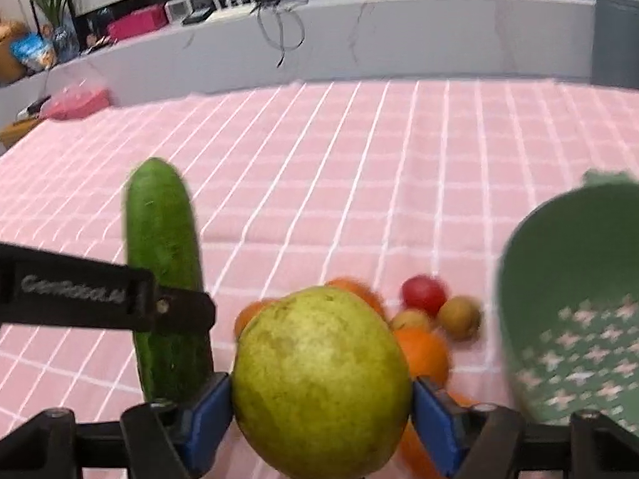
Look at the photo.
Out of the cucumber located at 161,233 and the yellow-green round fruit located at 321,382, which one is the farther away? cucumber
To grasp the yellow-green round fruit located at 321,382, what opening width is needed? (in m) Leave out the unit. 0.049
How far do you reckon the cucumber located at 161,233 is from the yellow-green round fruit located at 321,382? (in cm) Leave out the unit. 12.3
